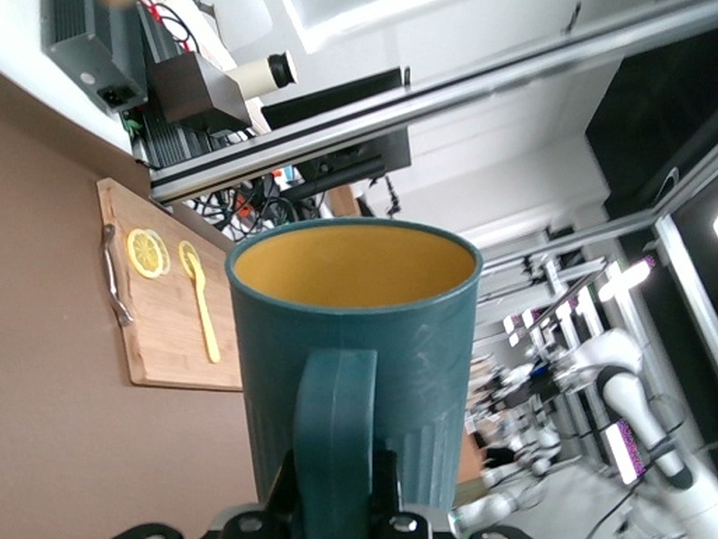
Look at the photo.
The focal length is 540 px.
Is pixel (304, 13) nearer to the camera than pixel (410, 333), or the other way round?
Pixel (410, 333).
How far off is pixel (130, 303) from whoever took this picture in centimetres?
Approx. 58.4 centimetres.
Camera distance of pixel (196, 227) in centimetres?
Approx. 86.7 centimetres.
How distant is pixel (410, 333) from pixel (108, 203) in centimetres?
Approx. 56.9 centimetres.
